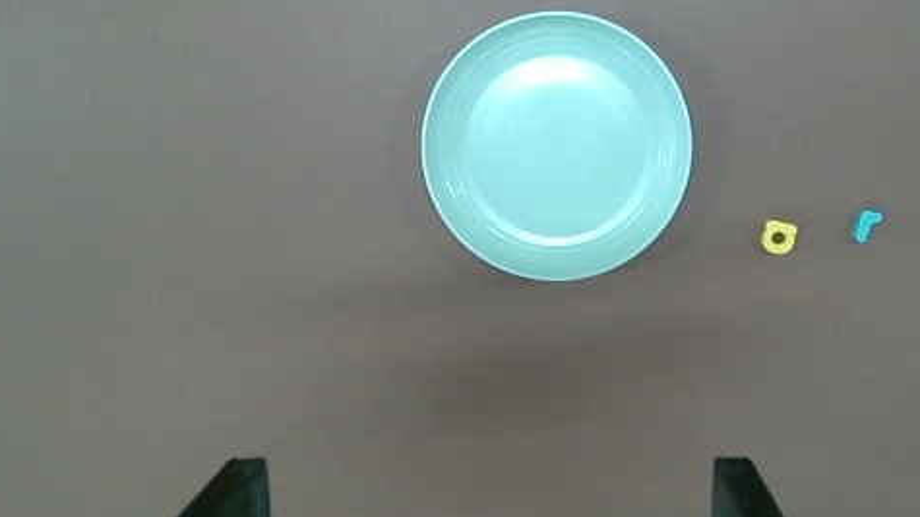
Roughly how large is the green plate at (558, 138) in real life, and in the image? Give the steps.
Real span ~ 19.5 cm
Edge pixels: (556, 12), (556, 279)
Apparent span = 279 - 12 = 267 px
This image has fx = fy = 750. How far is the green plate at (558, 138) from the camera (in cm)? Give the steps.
Depth = focal length * real span / apparent span = 750 * 19.5 / 267 = 54.8 cm
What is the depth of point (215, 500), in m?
0.130
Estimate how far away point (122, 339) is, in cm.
58.9
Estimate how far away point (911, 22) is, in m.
0.562
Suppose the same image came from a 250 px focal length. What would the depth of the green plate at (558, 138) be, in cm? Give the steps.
Depth = focal length * real span / apparent span = 250 * 19.5 / 267 = 18.3 cm
